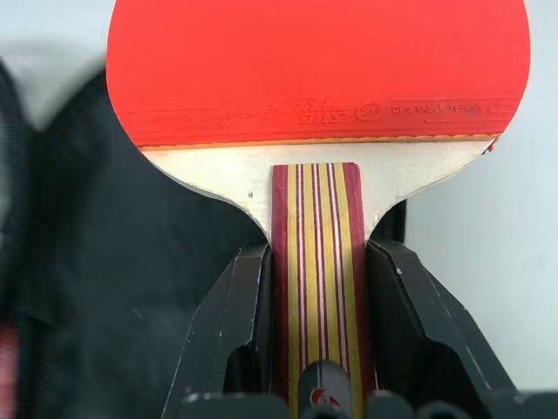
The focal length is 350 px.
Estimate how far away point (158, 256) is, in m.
0.158
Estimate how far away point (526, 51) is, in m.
0.107
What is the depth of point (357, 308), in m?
0.082
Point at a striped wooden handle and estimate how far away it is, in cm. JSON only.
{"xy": [314, 263], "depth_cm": 8.6}
